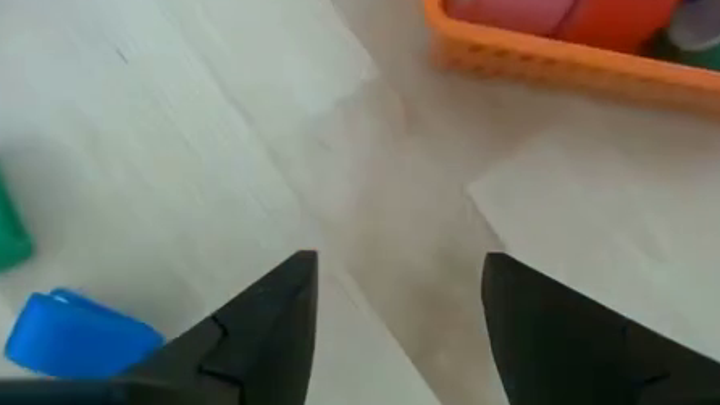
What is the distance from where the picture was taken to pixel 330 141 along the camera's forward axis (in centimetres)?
17.3

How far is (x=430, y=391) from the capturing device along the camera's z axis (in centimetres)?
17.1

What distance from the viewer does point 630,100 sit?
0.180 metres

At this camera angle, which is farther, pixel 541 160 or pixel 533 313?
pixel 541 160

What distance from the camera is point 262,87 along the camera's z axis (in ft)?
0.563

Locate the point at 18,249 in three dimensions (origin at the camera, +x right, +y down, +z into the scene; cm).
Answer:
(-10.2, 1.4, 15.5)

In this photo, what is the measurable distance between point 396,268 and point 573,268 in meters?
0.061

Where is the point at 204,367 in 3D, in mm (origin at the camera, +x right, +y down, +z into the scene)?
(-18, 19, 62)

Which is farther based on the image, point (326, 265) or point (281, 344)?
point (326, 265)

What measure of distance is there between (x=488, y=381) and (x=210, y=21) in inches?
5.90

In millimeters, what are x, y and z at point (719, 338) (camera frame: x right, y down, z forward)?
(124, 47, 181)

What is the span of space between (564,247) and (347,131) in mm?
83

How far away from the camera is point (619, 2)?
130mm

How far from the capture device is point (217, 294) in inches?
6.55

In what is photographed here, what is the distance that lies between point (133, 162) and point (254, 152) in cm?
3.8

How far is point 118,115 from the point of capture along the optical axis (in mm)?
167

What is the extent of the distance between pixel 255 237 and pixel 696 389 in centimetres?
13.2

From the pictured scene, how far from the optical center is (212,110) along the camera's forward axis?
170 mm

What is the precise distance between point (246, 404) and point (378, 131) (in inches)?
4.88

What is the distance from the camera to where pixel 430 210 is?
0.174 m

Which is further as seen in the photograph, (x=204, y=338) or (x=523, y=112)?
(x=523, y=112)
